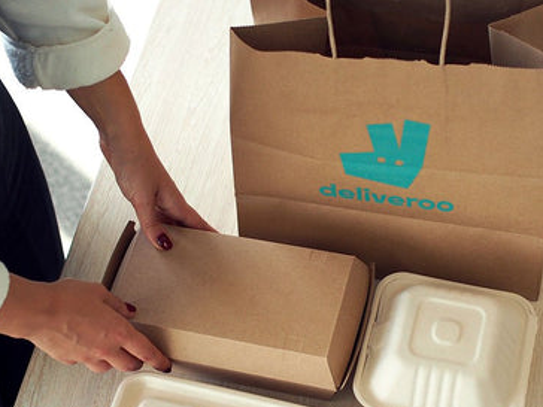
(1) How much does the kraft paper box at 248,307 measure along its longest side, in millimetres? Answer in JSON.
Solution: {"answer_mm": 214}
